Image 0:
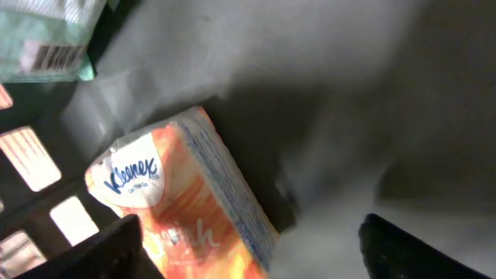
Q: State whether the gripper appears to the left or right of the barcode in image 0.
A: right
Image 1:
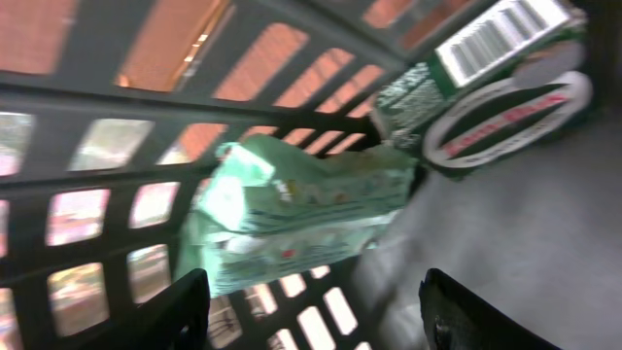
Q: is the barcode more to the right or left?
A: right
